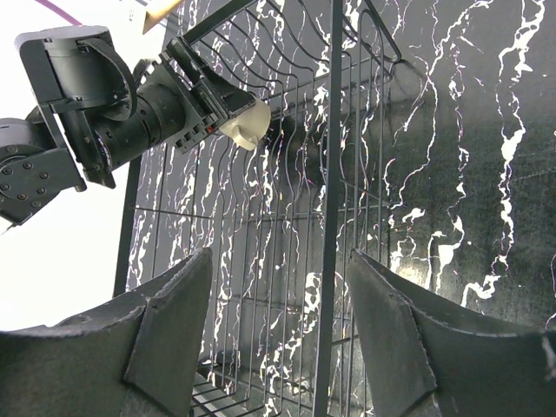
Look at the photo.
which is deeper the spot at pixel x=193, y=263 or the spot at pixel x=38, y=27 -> Out of the spot at pixel x=193, y=263 and the spot at pixel x=38, y=27, the one further from the camera is the spot at pixel x=38, y=27.
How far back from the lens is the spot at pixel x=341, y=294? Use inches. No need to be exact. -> In this image, the depth of the spot at pixel x=341, y=294 is roughly 15 in.
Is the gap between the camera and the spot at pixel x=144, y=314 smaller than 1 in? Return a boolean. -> False
